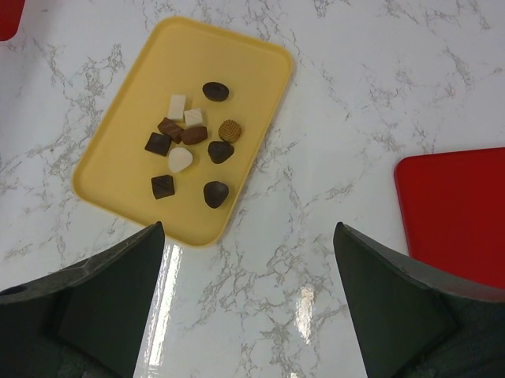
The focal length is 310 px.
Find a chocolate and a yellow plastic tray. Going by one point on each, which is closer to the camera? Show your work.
Chocolate: at (216, 190), depth ≈ 38.0 cm
Yellow plastic tray: at (186, 53), depth ≈ 45.8 cm
Compare the depths: 38.0 < 45.8
Answer: chocolate
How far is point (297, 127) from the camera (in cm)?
42.1
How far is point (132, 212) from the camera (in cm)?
40.3
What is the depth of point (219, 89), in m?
0.419
